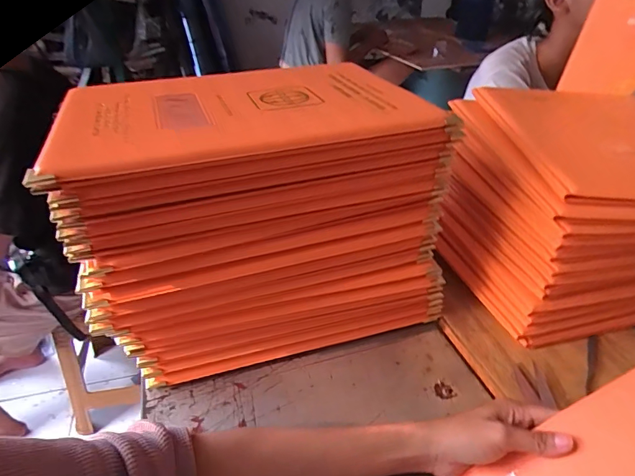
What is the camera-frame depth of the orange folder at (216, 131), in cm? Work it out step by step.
Edges: (38, 155), (449, 114)
Physical span parallel to the image plane ≈ 39.5 cm
Apparent span = √((449 − 38)² + (155 − 114)²) = 413 px
Focal length ≈ 420 px
Distance from the camera = focal length × physical span ÷ apparent span = 420 × 39.5 ÷ 413 = 40.2 cm
